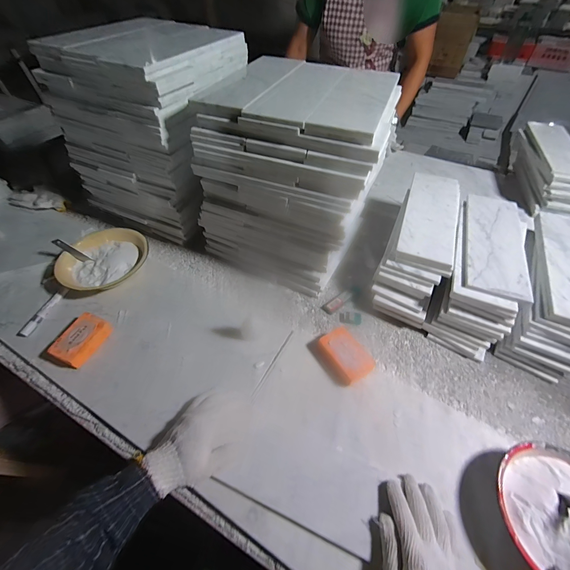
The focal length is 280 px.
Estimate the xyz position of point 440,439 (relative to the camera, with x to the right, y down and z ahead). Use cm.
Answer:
(24.8, 24.7, 45.5)

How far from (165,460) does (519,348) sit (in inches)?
24.27

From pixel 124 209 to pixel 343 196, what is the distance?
58.2 cm

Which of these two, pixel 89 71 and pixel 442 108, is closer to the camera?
pixel 89 71

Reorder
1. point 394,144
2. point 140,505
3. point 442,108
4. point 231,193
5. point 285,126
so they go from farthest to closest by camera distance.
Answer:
1. point 442,108
2. point 394,144
3. point 231,193
4. point 285,126
5. point 140,505

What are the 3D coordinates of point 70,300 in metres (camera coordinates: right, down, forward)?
(-0.459, 0.034, 0.608)

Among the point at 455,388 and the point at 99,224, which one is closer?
the point at 455,388

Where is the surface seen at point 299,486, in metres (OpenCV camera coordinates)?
(0.021, 0.287, 0.406)

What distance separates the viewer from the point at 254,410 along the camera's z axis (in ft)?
1.521

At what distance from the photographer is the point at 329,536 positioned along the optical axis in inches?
14.61

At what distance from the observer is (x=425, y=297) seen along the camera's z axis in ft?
1.795

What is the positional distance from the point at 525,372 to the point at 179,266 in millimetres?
751

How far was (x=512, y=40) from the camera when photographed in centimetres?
152.1

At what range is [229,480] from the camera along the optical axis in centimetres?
39.5

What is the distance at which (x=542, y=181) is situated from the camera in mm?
770

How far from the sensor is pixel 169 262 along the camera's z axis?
69.6 cm

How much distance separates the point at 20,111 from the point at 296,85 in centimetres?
193.0

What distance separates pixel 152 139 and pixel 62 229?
43.8 centimetres

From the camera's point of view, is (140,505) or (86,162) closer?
(140,505)

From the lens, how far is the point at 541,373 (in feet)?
1.694

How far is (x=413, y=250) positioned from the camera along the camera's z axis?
537mm

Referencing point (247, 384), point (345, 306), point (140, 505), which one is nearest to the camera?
point (140, 505)

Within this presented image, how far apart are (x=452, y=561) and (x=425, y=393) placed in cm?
21.9
